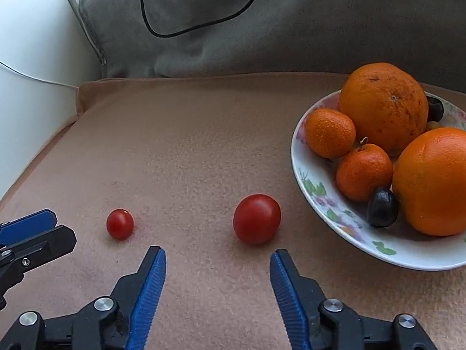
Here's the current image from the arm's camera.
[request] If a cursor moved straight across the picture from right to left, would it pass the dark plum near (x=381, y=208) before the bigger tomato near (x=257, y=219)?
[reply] yes
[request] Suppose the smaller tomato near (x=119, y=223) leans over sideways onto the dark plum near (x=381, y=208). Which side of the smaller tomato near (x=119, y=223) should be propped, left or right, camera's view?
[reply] right
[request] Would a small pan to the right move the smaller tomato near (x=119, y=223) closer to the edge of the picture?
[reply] yes
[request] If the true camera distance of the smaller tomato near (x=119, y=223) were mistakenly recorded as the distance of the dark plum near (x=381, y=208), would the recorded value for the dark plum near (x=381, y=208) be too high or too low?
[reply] too high
